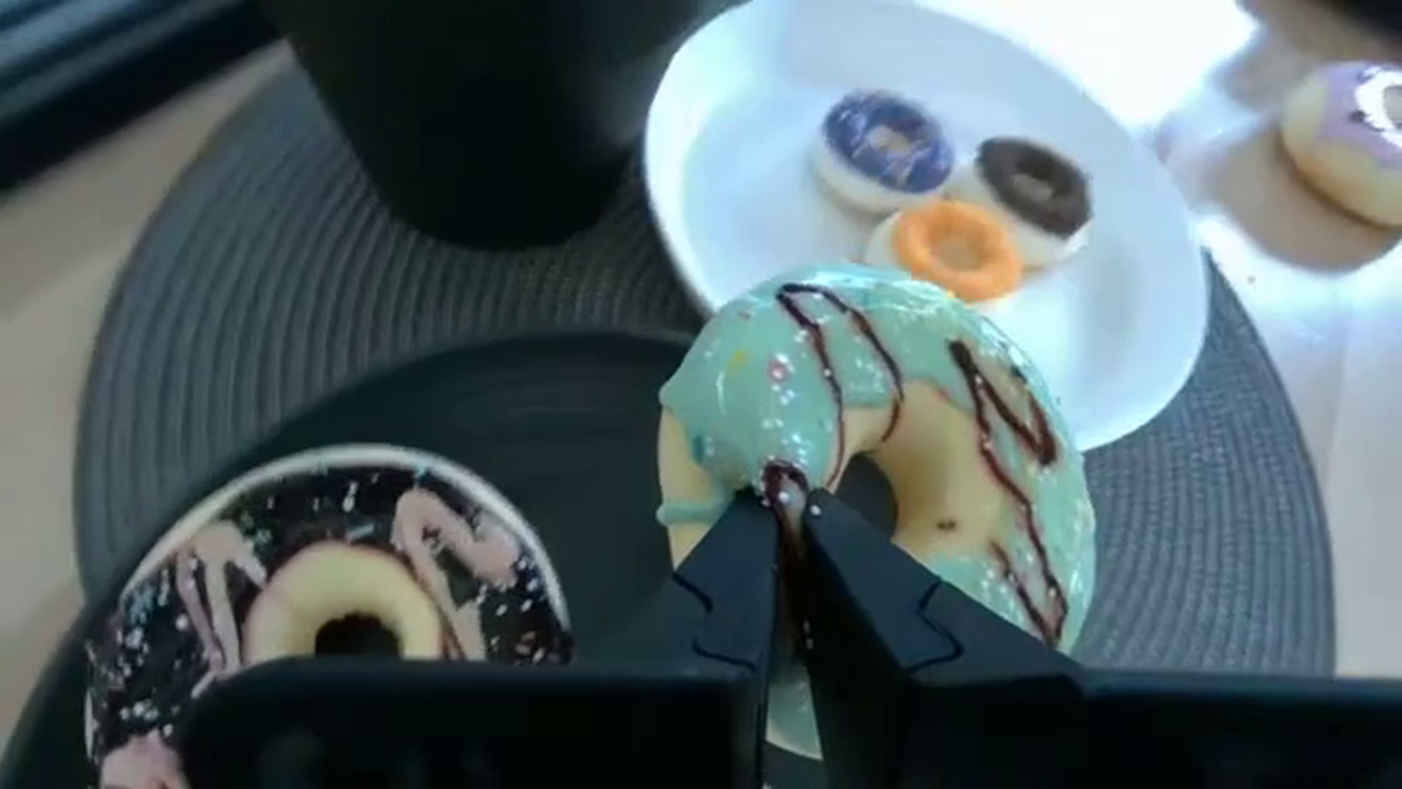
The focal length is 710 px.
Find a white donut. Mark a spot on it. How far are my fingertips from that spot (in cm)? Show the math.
Where the fingertips would meet: pixel (773, 525), depth ~ 11.0 cm
White donut: pixel (1341, 119), depth ~ 31.3 cm
Ahead = object depth - fingertip depth = 31.3 - 11.0 = 20.3 cm
Right of the fingertips ~ 27.3 cm
Down from the fingertips ~ -14.5 cm
Distance = sqrt(ahead**2 + right**2 + down**2) = sqrt(20.3**2 + 27.3**2 + (-14.5)**2) = 37.0 cm
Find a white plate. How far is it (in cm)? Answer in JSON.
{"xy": [1102, 316], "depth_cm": 24.7}
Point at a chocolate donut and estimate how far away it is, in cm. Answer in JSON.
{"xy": [373, 516], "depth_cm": 14.0}
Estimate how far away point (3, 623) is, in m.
0.151
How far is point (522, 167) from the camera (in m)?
0.187
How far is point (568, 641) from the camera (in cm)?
14.4
